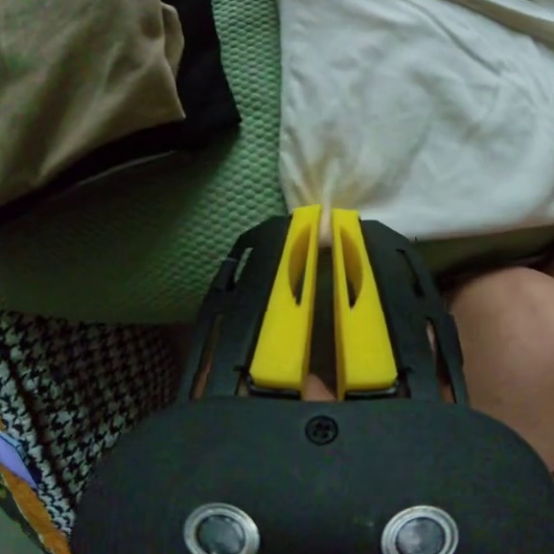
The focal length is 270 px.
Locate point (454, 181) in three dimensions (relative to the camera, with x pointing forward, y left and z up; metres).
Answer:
(0.190, -0.155, 0.080)

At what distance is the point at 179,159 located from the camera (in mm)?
207

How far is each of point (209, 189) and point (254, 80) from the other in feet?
0.33

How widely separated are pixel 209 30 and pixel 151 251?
0.20m

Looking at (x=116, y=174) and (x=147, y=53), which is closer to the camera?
(x=147, y=53)

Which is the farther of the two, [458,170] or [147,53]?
[458,170]

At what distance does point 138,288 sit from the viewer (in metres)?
0.25

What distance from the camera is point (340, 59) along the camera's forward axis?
17.4 cm

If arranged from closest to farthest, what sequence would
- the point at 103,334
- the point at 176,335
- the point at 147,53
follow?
the point at 147,53, the point at 103,334, the point at 176,335

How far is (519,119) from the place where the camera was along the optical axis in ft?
0.51

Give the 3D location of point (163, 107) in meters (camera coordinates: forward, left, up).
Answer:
(0.143, 0.078, 0.102)

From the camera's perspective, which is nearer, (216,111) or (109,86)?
(109,86)

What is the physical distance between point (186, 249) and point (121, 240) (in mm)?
71

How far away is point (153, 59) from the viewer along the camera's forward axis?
0.397ft

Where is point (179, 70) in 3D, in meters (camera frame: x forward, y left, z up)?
(0.147, 0.076, 0.138)

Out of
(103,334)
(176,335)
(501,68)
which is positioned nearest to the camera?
(501,68)

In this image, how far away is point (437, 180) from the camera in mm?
193

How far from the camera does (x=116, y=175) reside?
0.21m

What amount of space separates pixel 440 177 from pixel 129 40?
0.26 metres

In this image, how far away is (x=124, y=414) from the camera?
528 millimetres

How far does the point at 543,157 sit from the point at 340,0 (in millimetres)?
254

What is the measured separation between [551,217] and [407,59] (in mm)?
216

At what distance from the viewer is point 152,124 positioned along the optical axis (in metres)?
0.15
